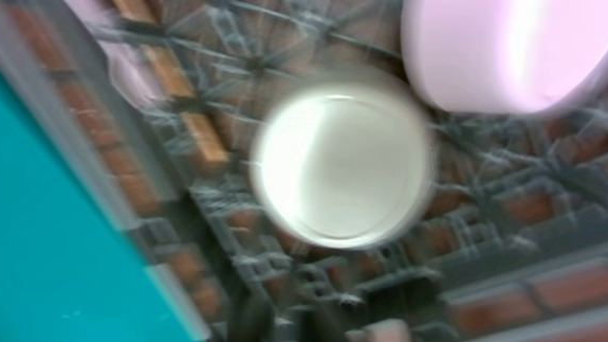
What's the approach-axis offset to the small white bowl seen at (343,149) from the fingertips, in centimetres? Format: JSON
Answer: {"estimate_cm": 10.6}
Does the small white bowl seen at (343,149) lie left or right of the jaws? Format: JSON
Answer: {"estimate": "right"}
